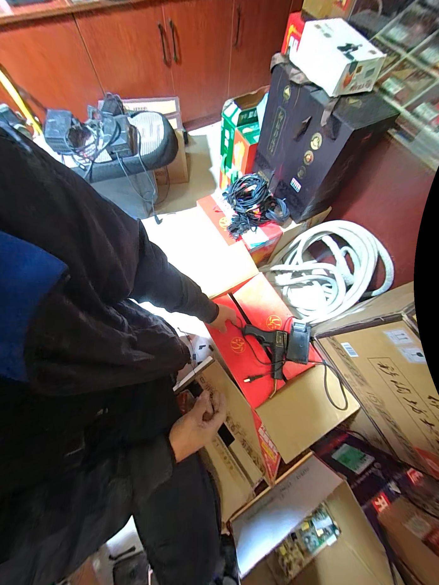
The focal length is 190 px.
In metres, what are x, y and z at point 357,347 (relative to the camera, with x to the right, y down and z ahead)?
(0.347, 0.137, 0.482)

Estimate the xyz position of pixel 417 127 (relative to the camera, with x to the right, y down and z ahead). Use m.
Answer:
(0.554, -0.463, 0.537)

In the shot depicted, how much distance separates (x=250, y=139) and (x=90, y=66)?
840 millimetres

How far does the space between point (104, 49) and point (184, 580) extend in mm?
1769

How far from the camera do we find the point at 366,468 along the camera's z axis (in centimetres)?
56.0

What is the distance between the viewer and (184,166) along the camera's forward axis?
3.702ft

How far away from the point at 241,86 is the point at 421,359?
1.688 meters

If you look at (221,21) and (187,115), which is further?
(187,115)

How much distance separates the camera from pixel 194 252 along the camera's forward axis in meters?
1.119

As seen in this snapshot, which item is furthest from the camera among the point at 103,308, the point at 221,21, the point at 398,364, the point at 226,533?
the point at 221,21

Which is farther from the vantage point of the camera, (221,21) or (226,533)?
(221,21)

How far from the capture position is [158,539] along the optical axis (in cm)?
34.7

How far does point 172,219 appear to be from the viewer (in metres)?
1.151

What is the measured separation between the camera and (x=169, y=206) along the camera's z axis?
120.2cm

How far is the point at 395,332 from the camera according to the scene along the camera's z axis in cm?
37.1

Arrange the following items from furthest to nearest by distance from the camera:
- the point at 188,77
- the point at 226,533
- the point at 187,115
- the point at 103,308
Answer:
the point at 187,115, the point at 188,77, the point at 226,533, the point at 103,308

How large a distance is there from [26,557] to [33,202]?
38.8cm

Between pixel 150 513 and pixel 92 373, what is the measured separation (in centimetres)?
37.4

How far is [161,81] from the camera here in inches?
42.99

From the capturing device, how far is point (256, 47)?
106.6 centimetres

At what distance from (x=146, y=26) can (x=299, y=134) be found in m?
0.944

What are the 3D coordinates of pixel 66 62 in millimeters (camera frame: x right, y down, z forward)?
(-690, -1033, 862)
